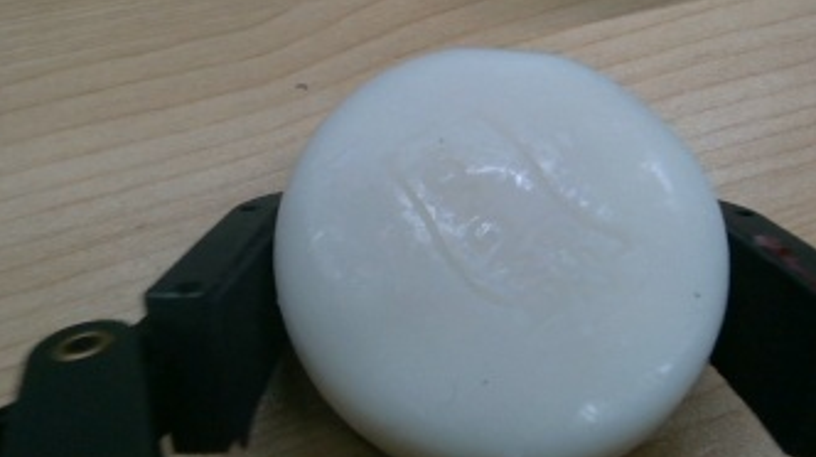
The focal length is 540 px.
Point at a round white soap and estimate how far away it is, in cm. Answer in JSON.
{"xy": [502, 251], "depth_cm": 6.3}
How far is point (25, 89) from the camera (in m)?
0.126
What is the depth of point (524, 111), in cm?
6.9
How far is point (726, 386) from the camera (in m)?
0.097
